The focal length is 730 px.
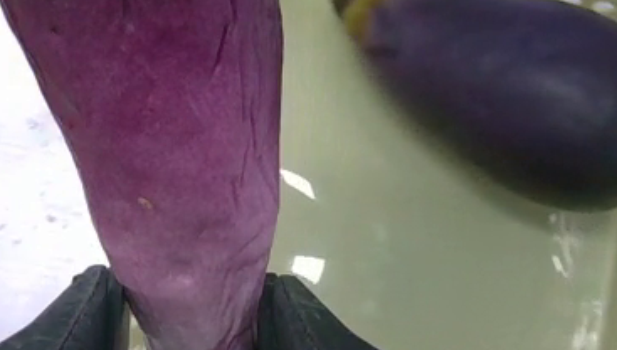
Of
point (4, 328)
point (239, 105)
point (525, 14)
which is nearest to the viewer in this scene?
point (239, 105)

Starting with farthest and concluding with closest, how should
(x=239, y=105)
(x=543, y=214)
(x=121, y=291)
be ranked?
(x=543, y=214), (x=121, y=291), (x=239, y=105)

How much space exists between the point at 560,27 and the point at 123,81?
236 mm

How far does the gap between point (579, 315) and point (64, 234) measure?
236 millimetres

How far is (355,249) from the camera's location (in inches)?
13.34

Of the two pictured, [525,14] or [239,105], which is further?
[525,14]

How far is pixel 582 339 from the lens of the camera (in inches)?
13.25

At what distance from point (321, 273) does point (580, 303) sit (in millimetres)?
114

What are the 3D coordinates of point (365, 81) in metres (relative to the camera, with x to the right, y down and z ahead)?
(0.026, -0.044, 0.355)

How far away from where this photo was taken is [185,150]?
0.338 feet

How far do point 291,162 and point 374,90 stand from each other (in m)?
0.052

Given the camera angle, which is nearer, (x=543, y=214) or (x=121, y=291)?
(x=121, y=291)

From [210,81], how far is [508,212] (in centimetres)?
27.1

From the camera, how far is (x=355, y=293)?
0.335m

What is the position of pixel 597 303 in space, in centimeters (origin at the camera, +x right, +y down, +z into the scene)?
(12.6, 5.7, 34.0)

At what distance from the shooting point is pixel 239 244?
0.397ft

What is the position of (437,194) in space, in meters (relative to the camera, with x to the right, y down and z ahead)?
(0.058, 0.009, 0.346)

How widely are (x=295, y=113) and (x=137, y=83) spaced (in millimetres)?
258

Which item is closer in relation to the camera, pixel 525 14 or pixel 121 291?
pixel 121 291

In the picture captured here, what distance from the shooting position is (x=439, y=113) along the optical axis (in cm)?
30.6

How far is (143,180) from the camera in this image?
0.106 m

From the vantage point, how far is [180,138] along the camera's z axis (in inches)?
4.00

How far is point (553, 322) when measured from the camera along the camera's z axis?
0.338m
